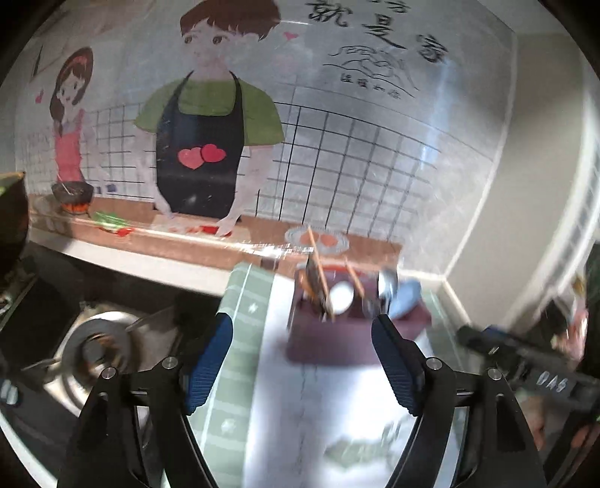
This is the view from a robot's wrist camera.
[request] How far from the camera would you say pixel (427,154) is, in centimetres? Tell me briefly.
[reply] Close to 32.1 cm.
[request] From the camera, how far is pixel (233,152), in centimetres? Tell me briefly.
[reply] About 32.8 cm.
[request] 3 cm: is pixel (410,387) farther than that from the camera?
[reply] Yep
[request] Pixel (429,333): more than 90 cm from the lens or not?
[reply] Nope
